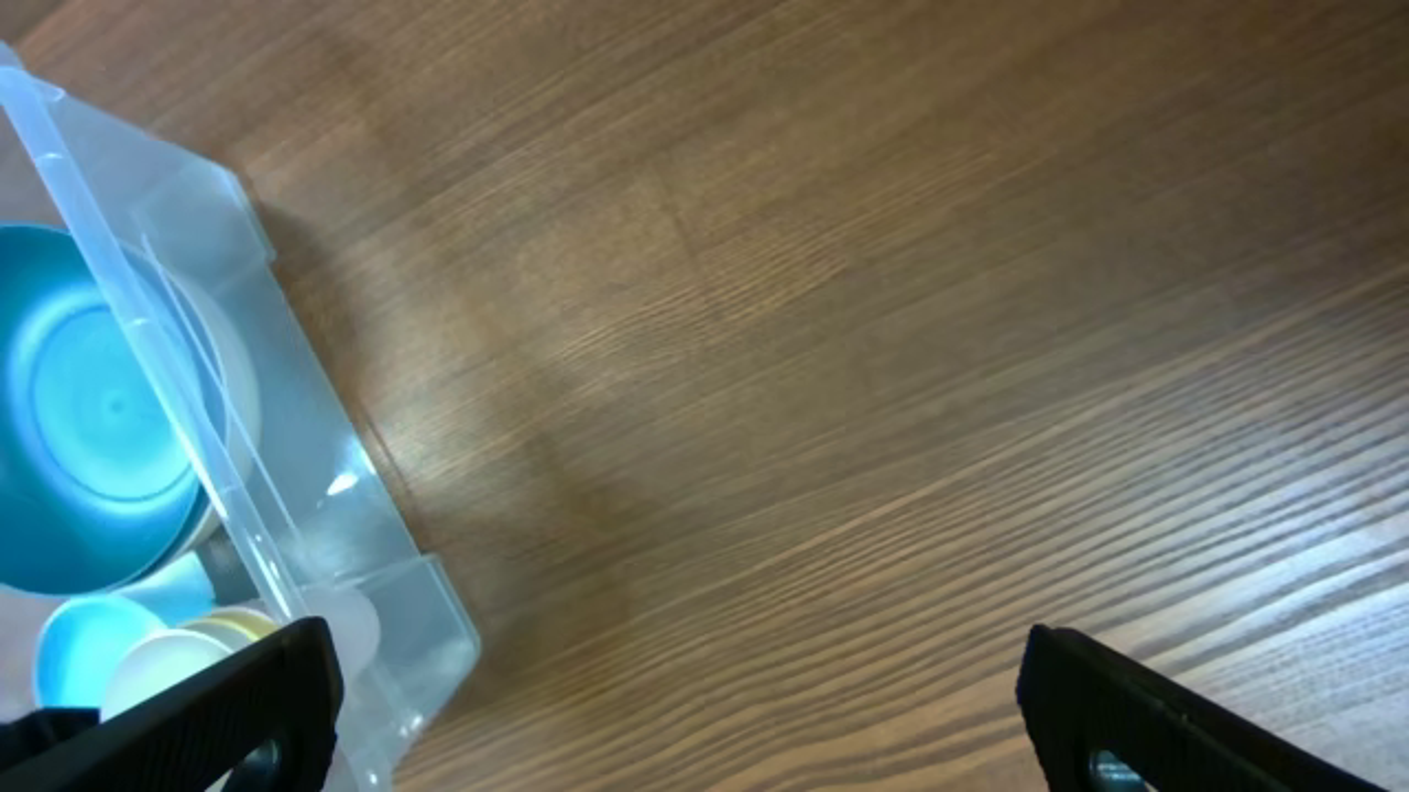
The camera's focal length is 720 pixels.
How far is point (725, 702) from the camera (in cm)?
39.6
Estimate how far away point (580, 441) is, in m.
0.404
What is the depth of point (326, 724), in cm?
9.2
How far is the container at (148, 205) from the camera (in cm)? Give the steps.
Real span ≈ 34.1 cm
Opposite edges: (52, 86), (425, 727)
Apparent span = √((425 - 52)² + (727 - 86)²) = 742 px
Depth = focal length × real span / apparent span = 720 × 34.1 / 742 = 33.1 cm
